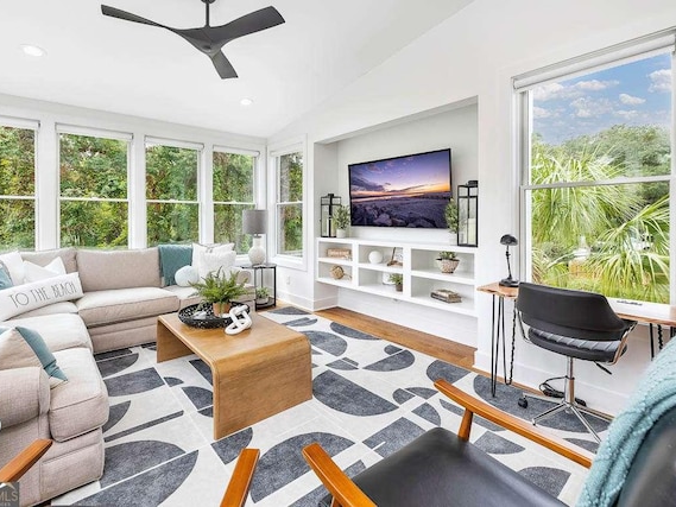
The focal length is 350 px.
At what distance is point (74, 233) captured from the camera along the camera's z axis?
3.98 m

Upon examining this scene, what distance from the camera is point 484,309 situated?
2972 millimetres

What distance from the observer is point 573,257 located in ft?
8.61

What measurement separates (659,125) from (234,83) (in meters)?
3.70

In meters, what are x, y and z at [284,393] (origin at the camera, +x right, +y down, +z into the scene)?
(-0.35, 0.91, 2.24)

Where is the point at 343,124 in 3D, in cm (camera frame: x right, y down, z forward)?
(7, -158, 423)

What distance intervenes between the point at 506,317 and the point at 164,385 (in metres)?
2.71

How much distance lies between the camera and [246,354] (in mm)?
2067

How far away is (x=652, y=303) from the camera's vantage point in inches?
88.5

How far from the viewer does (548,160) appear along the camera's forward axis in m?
2.69

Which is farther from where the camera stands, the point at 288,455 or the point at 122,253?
the point at 122,253

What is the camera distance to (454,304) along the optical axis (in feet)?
11.3

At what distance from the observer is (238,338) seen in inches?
90.7

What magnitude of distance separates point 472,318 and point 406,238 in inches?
45.3

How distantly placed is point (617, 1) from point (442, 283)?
253cm

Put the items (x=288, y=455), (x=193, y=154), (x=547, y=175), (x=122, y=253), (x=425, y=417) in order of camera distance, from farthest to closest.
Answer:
1. (x=193, y=154)
2. (x=122, y=253)
3. (x=547, y=175)
4. (x=425, y=417)
5. (x=288, y=455)

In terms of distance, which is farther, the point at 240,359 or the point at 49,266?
the point at 49,266

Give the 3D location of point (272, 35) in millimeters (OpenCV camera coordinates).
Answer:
(-579, -1924, 3032)

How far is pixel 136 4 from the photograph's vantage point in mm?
2495

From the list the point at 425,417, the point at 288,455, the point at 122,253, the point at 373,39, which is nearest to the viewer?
the point at 288,455

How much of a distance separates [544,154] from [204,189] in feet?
13.8

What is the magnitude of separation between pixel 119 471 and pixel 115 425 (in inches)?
18.0

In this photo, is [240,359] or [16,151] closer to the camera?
[240,359]
